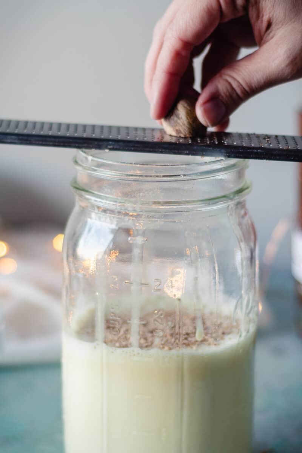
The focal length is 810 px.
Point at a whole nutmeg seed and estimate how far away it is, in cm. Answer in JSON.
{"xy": [184, 119], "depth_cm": 38.3}
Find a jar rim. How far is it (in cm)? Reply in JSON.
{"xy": [154, 165], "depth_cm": 37.8}
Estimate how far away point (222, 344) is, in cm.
39.2
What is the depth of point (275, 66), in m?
0.403
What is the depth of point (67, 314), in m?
0.416
